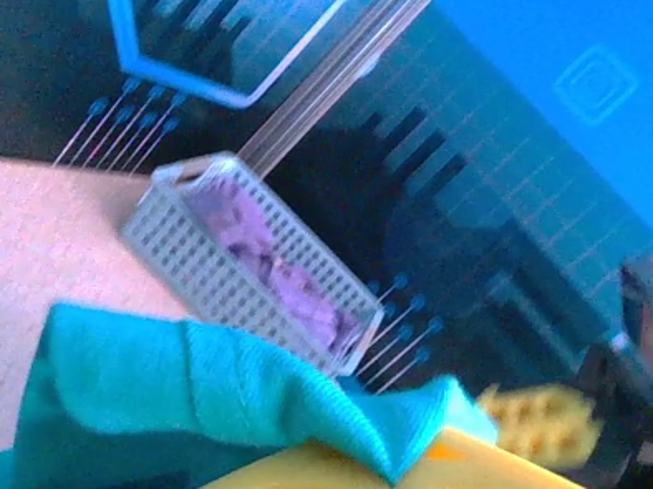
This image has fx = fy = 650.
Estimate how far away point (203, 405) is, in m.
0.084
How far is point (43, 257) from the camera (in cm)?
58.5
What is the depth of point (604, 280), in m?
0.751
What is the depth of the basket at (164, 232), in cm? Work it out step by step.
Physical span ≈ 29.3 cm
Edges: (154, 172), (352, 370)
Apparent span = √((352 − 154)² + (370 − 172)²) = 280 px
Distance from the camera = focal length × physical span ÷ apparent span = 650 × 29.3 ÷ 280 = 68.0 cm
